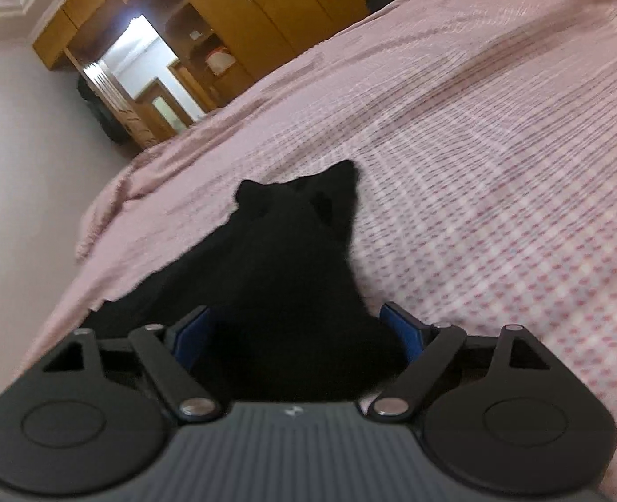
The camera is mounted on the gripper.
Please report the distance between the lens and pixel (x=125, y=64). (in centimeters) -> About 289.2 centimeters.
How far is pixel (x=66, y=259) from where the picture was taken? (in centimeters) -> Roughly 184.6 centimeters from the viewpoint.
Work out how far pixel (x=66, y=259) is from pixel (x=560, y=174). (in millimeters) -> It's about 2487 millimeters.
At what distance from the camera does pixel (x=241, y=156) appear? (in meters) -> Pixel (x=241, y=156) sits about 0.466 meters away.
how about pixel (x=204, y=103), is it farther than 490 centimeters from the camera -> no
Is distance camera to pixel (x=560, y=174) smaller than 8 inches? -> yes
